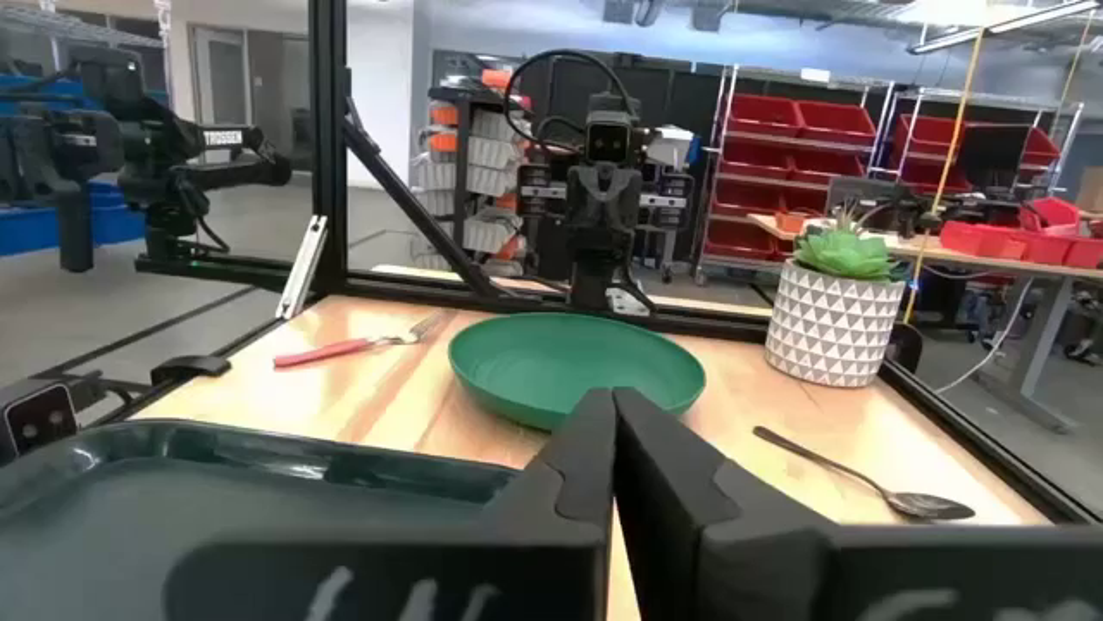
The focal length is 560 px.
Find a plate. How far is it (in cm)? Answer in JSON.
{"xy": [529, 359], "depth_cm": 59.3}
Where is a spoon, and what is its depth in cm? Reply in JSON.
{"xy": [917, 506], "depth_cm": 40.0}
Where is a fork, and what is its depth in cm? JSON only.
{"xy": [350, 345], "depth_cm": 58.8}
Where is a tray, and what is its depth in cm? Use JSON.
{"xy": [131, 492], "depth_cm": 34.2}
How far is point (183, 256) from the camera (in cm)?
77.7
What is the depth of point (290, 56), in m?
4.744
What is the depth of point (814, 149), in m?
3.696
